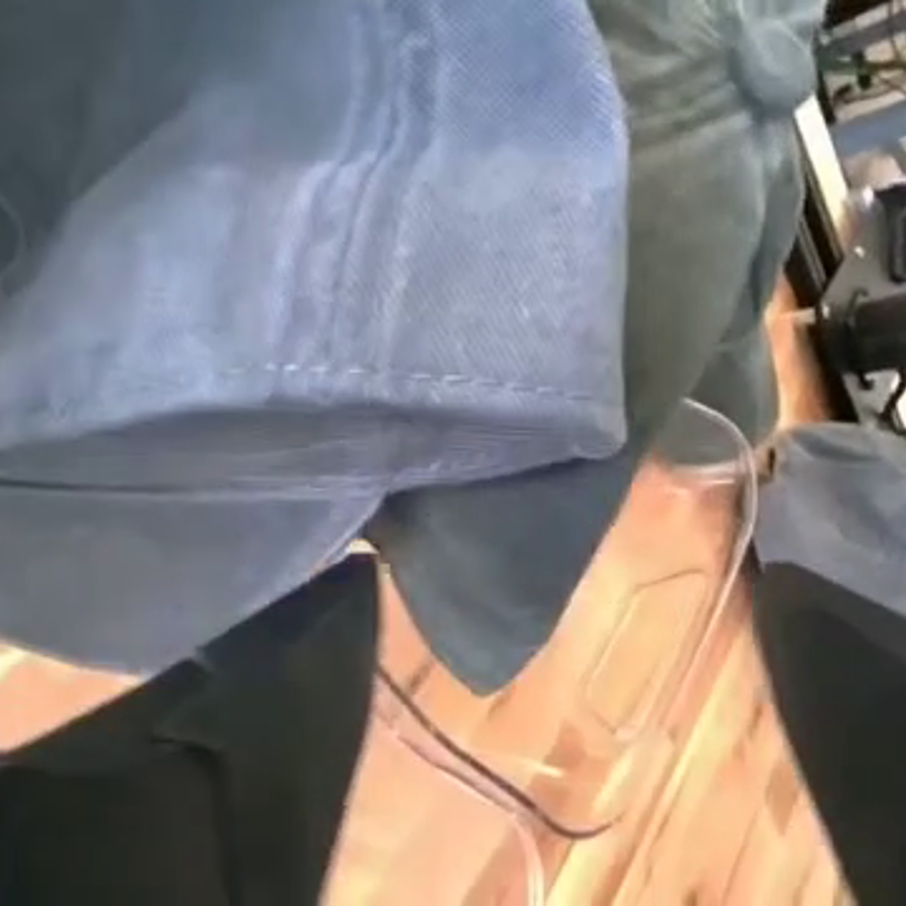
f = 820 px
> What's the distance from the claw tips to the cloth @ (167,260)?
6.7 centimeters
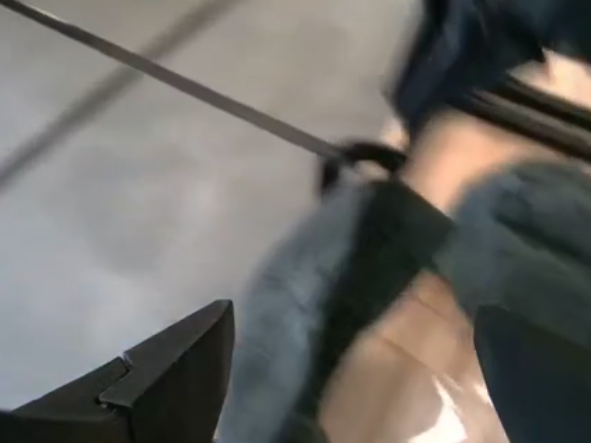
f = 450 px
> What's the distance from the claw tips to the cloth @ (534,256)?
30.8 centimeters
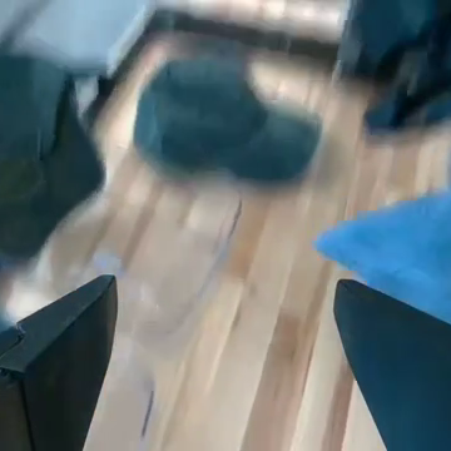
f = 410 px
> What's the distance from the claw tips to the hat @ (209,129)?
40.1 centimeters
